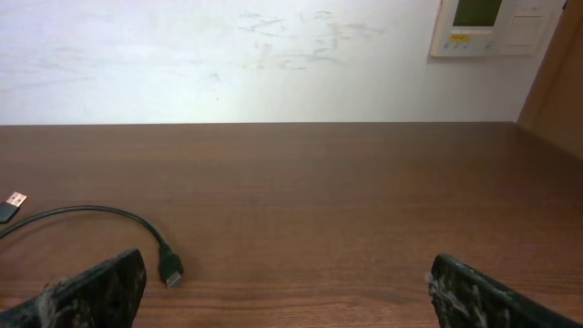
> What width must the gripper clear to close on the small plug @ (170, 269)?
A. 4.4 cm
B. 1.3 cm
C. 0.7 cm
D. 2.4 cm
D
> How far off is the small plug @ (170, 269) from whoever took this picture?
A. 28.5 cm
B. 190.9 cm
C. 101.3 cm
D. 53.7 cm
A
